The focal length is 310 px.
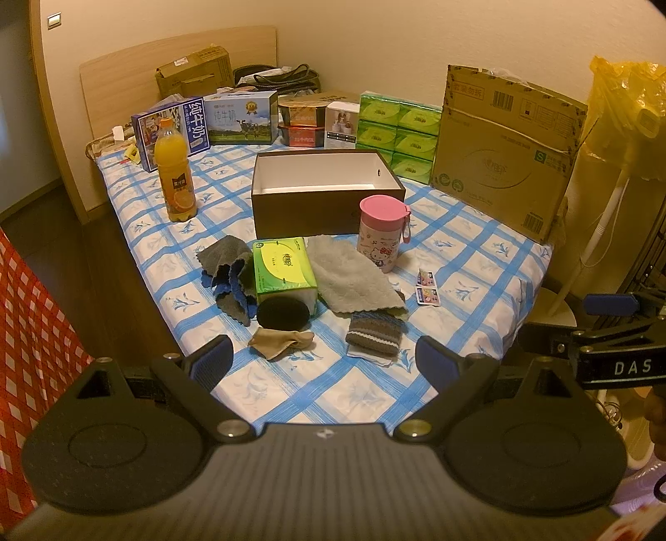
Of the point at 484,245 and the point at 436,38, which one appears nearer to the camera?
the point at 484,245

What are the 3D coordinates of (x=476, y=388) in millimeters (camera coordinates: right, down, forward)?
(41, 34, 71)

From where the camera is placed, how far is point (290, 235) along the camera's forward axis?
2.337 feet

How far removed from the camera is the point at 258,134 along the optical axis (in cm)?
113.9

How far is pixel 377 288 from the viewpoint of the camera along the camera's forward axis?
53.4 cm

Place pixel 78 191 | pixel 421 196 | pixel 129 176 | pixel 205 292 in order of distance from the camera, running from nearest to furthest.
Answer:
pixel 205 292 < pixel 421 196 < pixel 129 176 < pixel 78 191

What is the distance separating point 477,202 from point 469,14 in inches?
35.87

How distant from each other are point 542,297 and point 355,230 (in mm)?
1029

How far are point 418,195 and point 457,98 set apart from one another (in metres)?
0.319

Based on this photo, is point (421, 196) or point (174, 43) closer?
point (421, 196)

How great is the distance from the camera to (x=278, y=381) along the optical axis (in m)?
0.451

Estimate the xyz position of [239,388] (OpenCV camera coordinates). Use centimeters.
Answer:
(-13.0, 19.3, 43.6)

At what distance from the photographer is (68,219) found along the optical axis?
1.656 meters

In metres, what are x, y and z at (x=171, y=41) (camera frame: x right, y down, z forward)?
(-0.903, -1.310, 1.316)

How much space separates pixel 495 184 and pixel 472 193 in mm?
86

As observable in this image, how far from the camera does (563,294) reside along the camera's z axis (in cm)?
99.6

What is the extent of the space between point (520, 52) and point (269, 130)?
3.608 feet

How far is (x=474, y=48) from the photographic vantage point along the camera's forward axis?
3.239 ft

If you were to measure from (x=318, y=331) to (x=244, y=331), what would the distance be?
12.7 cm

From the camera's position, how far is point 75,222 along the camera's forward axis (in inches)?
64.16

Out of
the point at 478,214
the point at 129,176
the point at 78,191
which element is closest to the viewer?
the point at 478,214

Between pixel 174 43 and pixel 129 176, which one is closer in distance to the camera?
pixel 129 176

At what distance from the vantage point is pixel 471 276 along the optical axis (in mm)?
630
